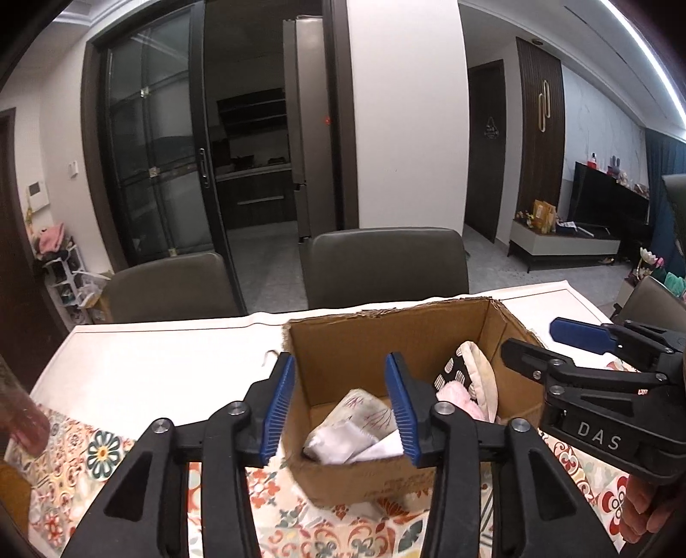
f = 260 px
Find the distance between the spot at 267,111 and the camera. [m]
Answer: I'd say 2.583 m.
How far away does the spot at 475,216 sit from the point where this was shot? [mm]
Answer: It's roughly 2870 mm from the lens.
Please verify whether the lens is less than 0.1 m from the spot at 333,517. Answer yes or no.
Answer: no
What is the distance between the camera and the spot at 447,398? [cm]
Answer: Roughly 19.2 cm from the viewpoint.
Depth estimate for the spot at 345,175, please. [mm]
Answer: 1149 mm, roughly.
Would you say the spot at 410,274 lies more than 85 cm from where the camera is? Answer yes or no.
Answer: no
